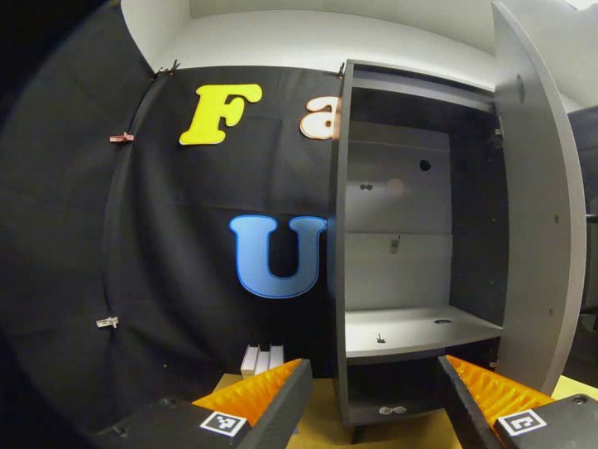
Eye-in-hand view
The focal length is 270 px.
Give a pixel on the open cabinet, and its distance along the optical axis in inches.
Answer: x=417, y=240, 27.5 inches
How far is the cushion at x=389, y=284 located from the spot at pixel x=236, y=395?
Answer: I don't see a cushion.
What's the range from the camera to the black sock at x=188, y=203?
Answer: I'd need a view that shows the black sock, and this one doesn't.
